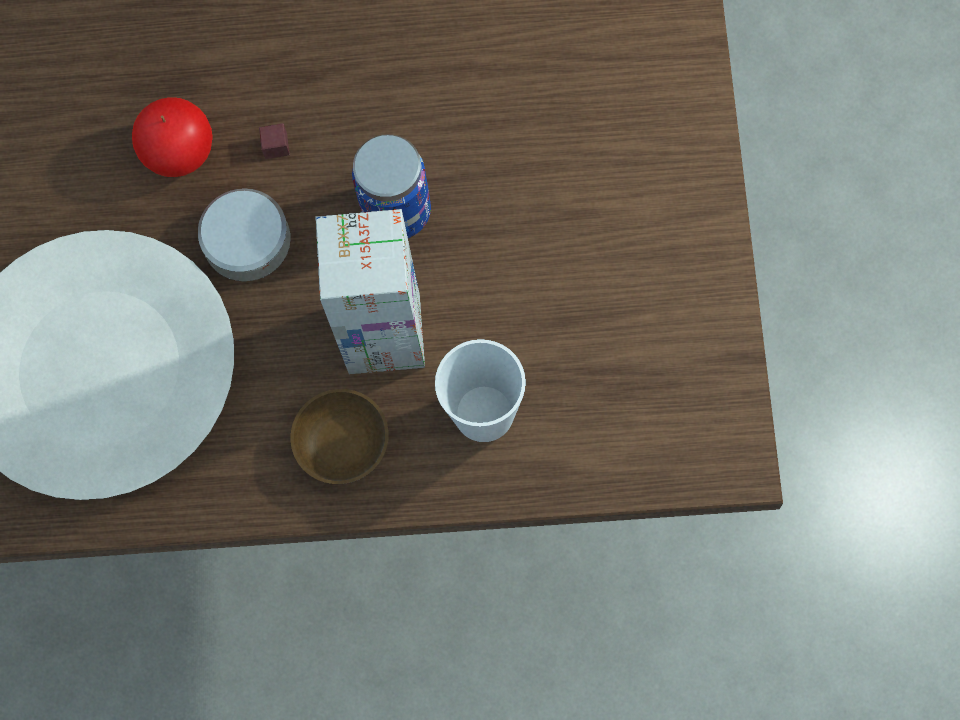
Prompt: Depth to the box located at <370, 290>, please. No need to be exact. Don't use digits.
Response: four feet

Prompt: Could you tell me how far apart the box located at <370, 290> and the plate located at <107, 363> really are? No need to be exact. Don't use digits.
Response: one foot

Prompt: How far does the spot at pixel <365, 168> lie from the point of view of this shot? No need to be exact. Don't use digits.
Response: five feet

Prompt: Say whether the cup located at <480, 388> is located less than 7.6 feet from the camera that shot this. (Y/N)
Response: Y

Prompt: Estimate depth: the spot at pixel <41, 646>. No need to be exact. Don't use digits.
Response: eight feet

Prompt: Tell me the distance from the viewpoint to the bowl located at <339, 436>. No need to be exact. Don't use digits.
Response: five feet

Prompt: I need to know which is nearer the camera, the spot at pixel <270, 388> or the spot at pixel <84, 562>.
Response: the spot at pixel <270, 388>

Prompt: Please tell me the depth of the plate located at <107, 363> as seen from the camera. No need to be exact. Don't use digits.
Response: five feet

